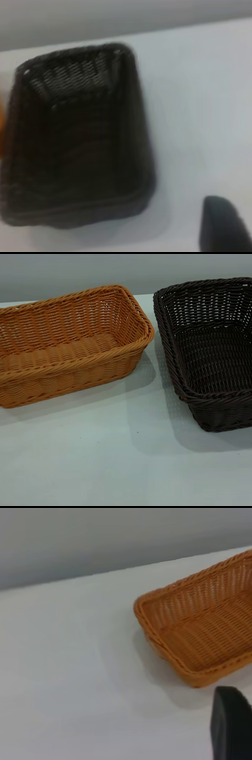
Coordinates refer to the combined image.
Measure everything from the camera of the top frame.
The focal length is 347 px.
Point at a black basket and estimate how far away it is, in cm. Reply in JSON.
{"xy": [74, 135], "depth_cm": 56.5}
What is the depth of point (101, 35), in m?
0.77
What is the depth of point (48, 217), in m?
0.39
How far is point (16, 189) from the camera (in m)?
0.44
